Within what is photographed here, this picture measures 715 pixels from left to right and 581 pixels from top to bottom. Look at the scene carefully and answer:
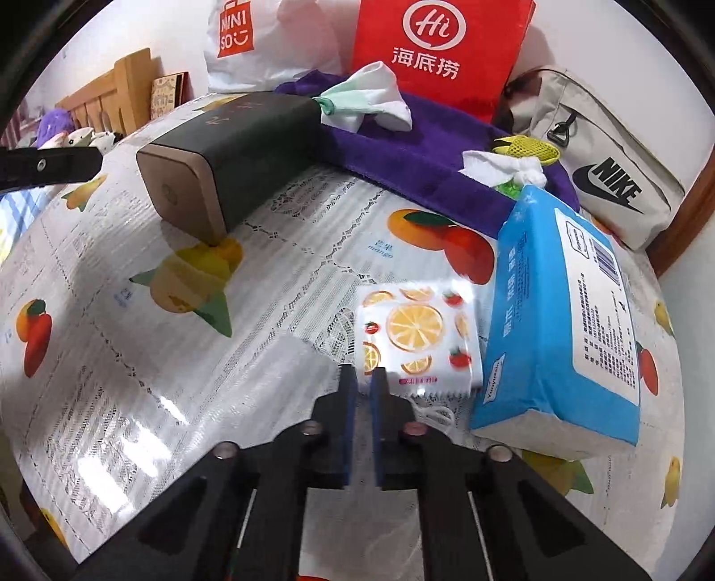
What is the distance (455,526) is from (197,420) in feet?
0.370

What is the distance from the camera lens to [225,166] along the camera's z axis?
0.402 ft

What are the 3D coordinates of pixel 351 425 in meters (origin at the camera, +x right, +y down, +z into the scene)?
(-0.004, 0.041, 0.086)

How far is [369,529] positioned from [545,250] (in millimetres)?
153

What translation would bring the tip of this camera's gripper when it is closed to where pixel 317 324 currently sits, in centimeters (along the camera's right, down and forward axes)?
(-2.4, -2.6, 0.9)

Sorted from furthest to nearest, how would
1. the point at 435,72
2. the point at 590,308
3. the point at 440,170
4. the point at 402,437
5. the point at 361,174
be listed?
the point at 435,72 > the point at 361,174 > the point at 440,170 > the point at 590,308 > the point at 402,437

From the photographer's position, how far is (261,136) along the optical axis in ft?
0.448

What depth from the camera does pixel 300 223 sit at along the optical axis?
6.89 inches

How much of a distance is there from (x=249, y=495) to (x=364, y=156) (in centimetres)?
21.7

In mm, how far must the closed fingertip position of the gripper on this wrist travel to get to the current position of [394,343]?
22

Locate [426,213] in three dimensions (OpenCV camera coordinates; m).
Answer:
(0.048, -0.069, 0.198)

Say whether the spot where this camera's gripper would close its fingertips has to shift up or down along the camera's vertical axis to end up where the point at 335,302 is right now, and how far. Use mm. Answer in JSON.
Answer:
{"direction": "up", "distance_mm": 37}

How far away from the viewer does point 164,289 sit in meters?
0.132

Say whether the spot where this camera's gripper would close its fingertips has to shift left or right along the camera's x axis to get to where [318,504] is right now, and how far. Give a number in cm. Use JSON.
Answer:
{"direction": "left", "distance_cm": 2.0}

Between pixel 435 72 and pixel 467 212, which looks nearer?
pixel 467 212

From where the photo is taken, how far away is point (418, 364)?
4.89 inches

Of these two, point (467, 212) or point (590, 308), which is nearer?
point (590, 308)

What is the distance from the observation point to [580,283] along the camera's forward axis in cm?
10.4

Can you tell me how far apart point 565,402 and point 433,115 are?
0.364 meters

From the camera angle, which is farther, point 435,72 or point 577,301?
point 435,72

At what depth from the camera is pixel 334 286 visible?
153 millimetres

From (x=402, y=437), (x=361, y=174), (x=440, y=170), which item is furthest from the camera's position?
(x=361, y=174)

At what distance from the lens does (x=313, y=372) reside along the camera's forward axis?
0.409 ft

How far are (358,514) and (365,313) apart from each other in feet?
0.320

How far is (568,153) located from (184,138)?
0.424m

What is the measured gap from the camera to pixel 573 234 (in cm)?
12.6

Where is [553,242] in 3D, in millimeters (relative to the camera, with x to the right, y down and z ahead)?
(100, -32, 117)
